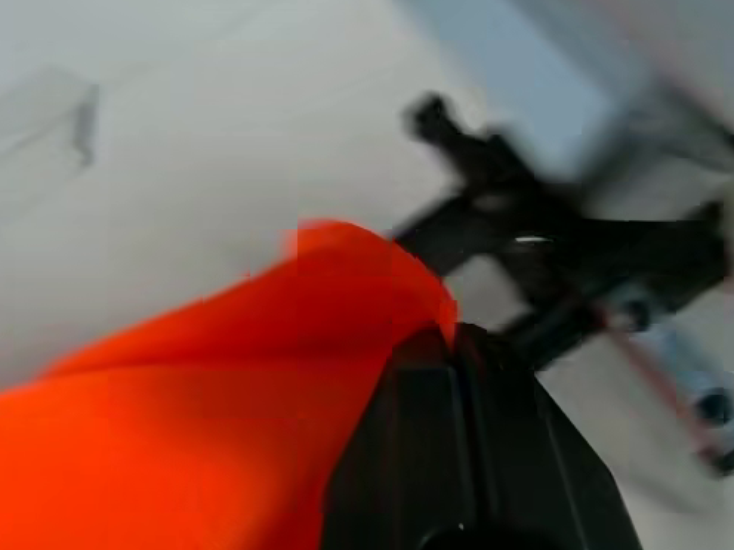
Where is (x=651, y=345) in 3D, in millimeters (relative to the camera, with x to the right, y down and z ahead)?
(56, 14, 111)

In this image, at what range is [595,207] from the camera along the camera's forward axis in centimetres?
10.4

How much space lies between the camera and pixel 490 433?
64 millimetres

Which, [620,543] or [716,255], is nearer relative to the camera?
[620,543]

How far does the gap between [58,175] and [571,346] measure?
6.71 inches

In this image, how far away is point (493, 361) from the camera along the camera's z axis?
76 mm

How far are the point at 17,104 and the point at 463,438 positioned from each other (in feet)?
0.726

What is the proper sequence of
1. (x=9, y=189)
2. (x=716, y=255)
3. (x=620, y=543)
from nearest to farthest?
(x=620, y=543) → (x=716, y=255) → (x=9, y=189)

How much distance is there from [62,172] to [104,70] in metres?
0.064

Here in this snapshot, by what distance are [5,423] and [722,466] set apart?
157 millimetres

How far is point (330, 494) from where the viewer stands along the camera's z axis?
0.202ft

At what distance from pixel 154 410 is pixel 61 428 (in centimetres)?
2.2

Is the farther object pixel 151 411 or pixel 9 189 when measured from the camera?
pixel 9 189

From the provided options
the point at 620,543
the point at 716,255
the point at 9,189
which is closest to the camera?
the point at 620,543

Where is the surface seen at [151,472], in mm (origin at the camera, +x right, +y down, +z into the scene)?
(-49, 45, 132)

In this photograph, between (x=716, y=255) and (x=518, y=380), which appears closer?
(x=518, y=380)

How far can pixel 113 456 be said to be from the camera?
0.134 m

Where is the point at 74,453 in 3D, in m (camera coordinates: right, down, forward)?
(-0.067, 0.041, 0.134)

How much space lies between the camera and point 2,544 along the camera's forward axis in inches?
4.81

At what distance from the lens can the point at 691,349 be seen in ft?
0.364

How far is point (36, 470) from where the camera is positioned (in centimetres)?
13.1

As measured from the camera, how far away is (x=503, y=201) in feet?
0.391
